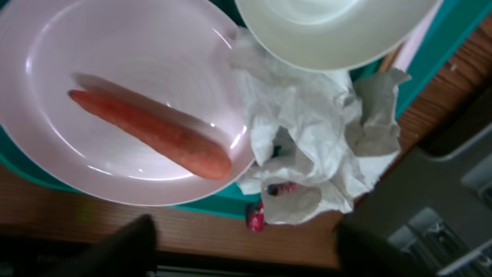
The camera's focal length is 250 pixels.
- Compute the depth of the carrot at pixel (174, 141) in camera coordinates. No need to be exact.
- About 0.19 metres.
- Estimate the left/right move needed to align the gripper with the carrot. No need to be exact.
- 0.05 metres left.
